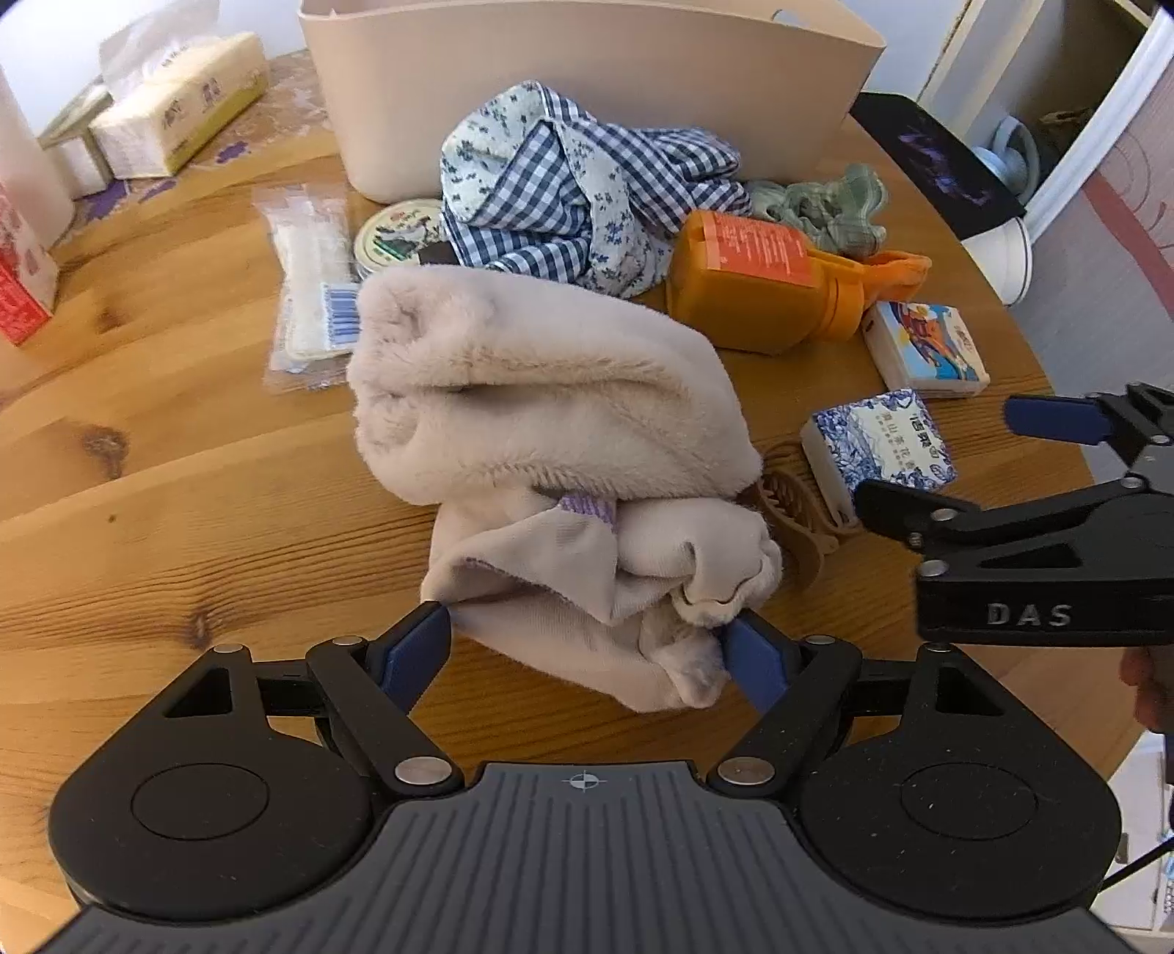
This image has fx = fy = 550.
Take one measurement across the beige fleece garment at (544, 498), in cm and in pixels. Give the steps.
Real size ≈ 9.9 cm
Edge pixels: (483, 646), (627, 302)
Apparent size = √((627 - 483)² + (646 - 302)²) = 373 px
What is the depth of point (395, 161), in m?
0.212
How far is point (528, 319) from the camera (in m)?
0.130
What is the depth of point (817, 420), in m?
0.201
